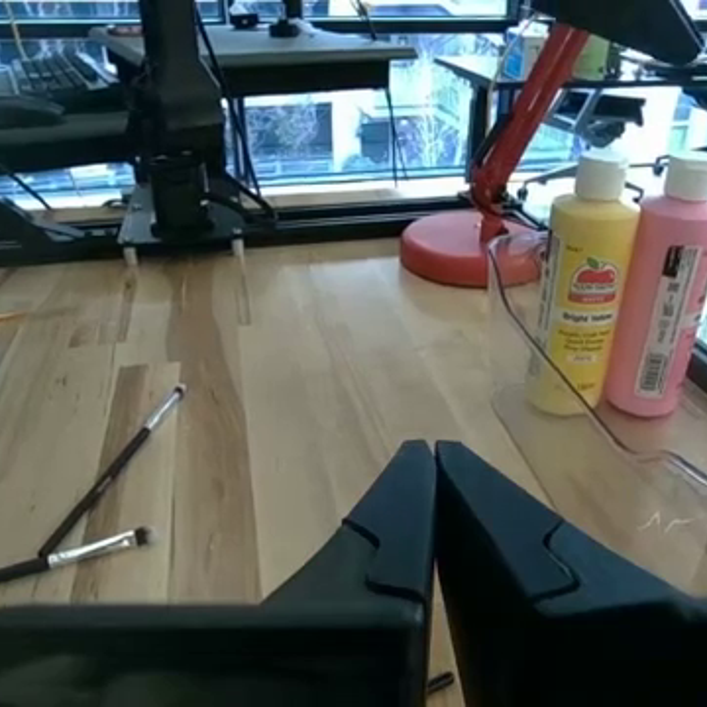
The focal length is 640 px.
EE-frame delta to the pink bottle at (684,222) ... Right 16 centimeters; up 0 centimeters; forward 26 centimeters
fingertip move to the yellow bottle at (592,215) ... Right 11 centimeters; up 0 centimeters; forward 26 centimeters
